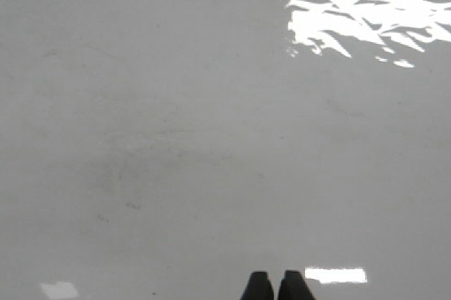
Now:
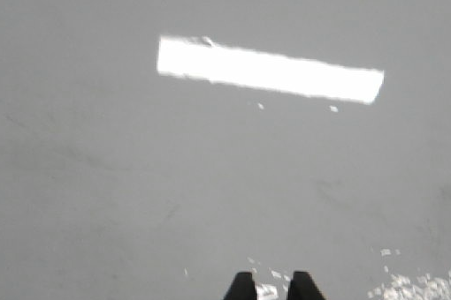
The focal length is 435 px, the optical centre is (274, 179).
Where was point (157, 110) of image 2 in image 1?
out of view
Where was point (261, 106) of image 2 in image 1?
out of view
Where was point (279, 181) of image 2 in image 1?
out of view
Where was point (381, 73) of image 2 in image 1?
out of view
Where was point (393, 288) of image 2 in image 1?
out of view
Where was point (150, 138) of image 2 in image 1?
out of view
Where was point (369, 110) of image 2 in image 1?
out of view
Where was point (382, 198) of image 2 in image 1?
out of view
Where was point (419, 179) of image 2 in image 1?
out of view
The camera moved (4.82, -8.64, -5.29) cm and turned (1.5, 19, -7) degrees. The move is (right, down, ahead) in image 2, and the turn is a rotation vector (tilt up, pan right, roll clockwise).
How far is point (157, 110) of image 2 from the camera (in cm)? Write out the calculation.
Match in image 1: out of view, so can't triangulate
Depth by eye ≈ 24.1 cm
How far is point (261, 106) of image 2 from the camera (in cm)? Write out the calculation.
Match in image 1: out of view, so can't triangulate
Depth by eye ≈ 26.2 cm
